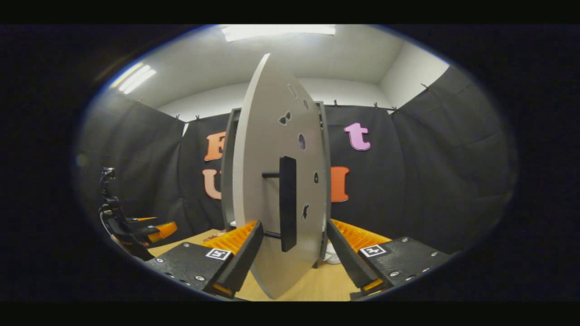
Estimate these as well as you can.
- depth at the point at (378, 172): 87.2 centimetres.
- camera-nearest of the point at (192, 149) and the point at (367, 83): The point at (192, 149).
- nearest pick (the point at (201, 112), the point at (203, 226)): The point at (203, 226).
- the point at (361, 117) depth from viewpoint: 97.2 centimetres.
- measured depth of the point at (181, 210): 97.7 centimetres.
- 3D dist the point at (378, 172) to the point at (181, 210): 167.2 centimetres.
